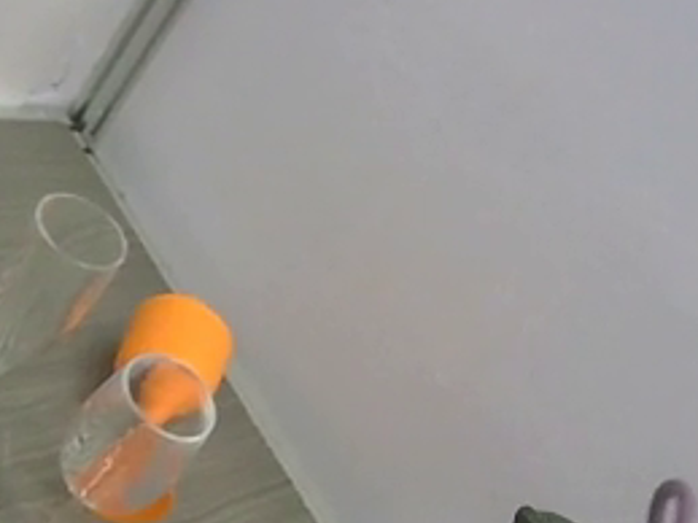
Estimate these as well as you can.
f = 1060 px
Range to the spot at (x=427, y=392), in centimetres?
Approximately 85.0cm
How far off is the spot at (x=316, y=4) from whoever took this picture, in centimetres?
Approximately 88.5cm
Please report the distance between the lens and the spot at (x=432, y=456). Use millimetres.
Approximately 851mm
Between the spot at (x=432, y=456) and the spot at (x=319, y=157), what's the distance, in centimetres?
Approximately 26.2cm
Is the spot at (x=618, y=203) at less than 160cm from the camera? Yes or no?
Yes
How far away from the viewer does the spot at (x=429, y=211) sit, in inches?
Approximately 33.0in
